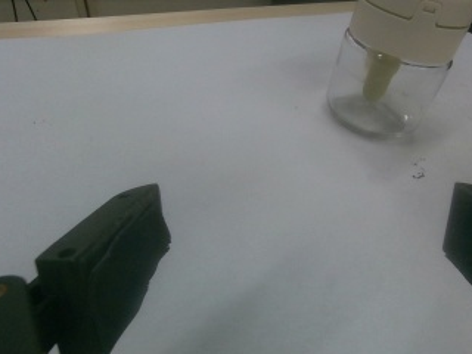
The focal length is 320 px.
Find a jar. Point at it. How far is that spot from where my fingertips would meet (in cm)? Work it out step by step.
Where the fingertips would meet: at (300, 198), depth ≈ 11.4 cm
Jar: at (387, 96), depth ≈ 24.2 cm
Forward = object depth - fingertip depth = 24.2 - 11.4 = 12.8 cm
Right of the fingertips ≈ 7.7 cm
Down from the fingertips ≈ -6.9 cm
Total distance = √(forward² + right² + down²) = √(12.8² + 7.7² + (-6.9)²) = 16.5 cm
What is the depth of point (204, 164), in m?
0.218
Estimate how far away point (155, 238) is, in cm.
8.4
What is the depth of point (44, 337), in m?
0.055
